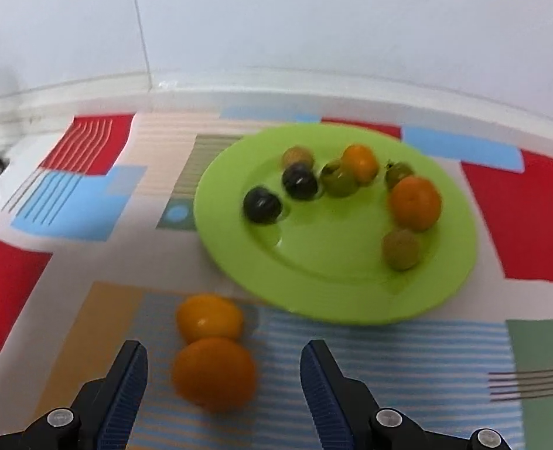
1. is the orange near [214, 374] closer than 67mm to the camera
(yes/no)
No
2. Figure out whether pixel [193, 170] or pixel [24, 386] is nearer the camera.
Pixel [24, 386]
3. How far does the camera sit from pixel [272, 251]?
245mm
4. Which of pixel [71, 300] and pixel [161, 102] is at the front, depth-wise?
Pixel [71, 300]
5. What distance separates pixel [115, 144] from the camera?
355mm
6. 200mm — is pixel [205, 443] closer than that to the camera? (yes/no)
Yes
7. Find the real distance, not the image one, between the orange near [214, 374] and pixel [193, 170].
212mm
